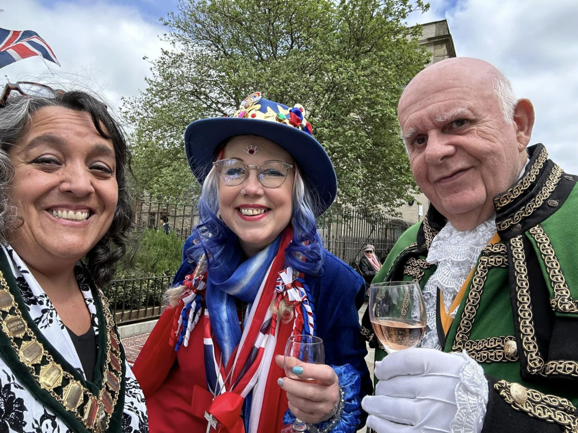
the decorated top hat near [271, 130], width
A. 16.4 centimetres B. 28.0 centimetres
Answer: B. 28.0 centimetres
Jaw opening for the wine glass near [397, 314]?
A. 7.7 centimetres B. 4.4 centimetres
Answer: A. 7.7 centimetres
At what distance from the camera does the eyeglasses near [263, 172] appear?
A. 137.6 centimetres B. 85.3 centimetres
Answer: B. 85.3 centimetres
